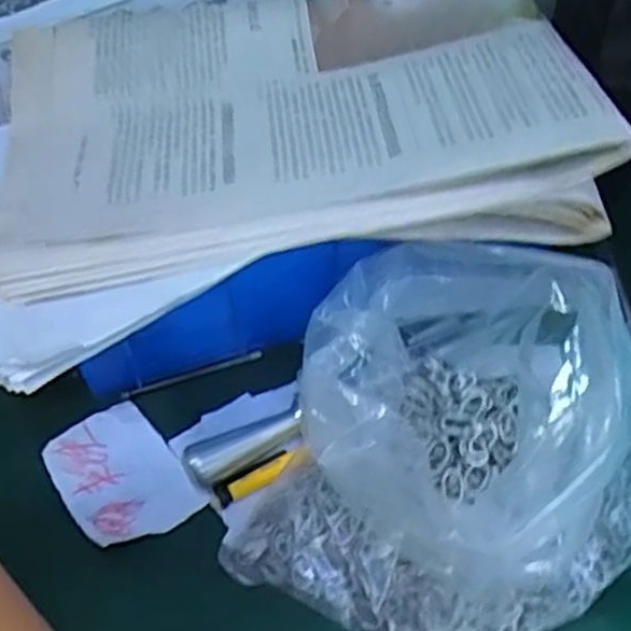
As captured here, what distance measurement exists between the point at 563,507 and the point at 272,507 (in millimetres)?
126

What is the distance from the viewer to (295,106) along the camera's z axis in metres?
0.379

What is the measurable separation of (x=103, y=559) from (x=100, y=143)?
19.1cm

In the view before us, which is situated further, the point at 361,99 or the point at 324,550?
the point at 361,99

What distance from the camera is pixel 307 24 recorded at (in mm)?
427

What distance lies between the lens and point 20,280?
0.333 m

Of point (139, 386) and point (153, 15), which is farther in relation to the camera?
point (153, 15)

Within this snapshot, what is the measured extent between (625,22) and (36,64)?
0.301 m

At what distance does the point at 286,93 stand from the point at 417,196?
10.2 cm

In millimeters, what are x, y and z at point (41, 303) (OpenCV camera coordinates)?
(-114, -5, 330)

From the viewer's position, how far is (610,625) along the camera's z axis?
12.31 inches

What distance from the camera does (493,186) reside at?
328 millimetres

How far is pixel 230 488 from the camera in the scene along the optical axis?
1.183 feet

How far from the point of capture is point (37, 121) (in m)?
0.400

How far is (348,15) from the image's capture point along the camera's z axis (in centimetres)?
42.3

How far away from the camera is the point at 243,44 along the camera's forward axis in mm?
414

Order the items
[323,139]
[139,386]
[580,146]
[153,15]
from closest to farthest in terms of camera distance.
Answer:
[580,146] → [323,139] → [139,386] → [153,15]

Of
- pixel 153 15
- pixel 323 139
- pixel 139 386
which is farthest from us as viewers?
pixel 153 15

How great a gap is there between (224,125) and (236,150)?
0.025 metres

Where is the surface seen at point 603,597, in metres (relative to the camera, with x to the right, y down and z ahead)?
(0.121, 0.118, 0.317)

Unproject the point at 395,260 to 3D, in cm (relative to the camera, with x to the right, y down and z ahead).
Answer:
(3.6, -2.5, 34.9)

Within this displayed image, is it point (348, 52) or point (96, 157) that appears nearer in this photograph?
point (96, 157)

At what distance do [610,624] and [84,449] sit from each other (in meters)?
0.252
